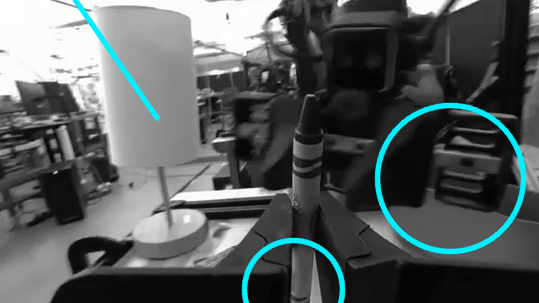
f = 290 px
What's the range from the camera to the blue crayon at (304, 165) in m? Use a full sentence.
By my estimate, the blue crayon at (304, 165) is 0.086 m from the camera.
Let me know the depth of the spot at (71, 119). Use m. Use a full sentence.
Measured from the camera, the spot at (71, 119) is 4.044 m away.
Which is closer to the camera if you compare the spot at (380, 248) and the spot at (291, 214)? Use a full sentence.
Comparing the spot at (380, 248) and the spot at (291, 214), the smaller distance from the camera belongs to the spot at (380, 248).
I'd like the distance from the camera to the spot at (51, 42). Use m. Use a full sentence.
The distance from the camera to the spot at (51, 42) is 4.782 m.
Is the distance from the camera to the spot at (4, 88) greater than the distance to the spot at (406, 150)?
Yes.
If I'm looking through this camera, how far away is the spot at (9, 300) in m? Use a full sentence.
The camera sees the spot at (9, 300) at a depth of 1.910 m.
